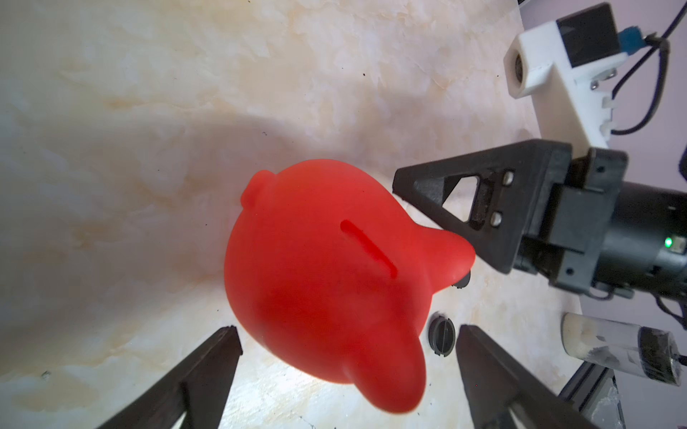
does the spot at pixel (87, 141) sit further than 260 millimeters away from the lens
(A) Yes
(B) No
B
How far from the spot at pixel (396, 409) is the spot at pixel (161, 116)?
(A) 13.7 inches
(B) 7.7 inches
B
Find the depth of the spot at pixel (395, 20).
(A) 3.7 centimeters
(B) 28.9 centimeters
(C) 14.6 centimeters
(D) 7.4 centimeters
B
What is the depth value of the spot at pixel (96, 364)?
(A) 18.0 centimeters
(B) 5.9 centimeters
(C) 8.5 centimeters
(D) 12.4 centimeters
D
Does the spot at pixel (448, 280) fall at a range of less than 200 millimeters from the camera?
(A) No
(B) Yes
B
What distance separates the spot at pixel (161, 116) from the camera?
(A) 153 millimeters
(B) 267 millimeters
A
